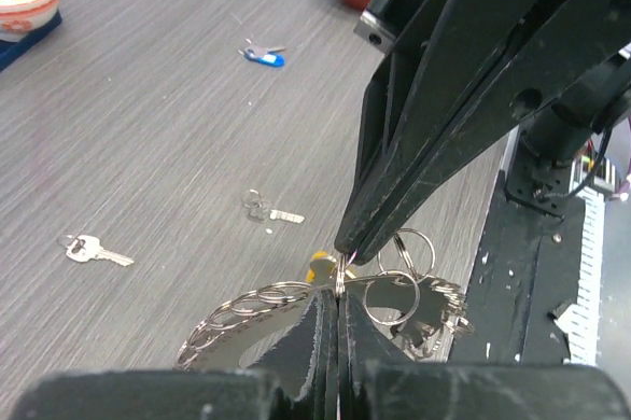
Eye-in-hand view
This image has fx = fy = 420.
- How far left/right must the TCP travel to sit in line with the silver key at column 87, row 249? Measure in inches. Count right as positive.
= -8.3
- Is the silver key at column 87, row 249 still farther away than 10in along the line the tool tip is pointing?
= no
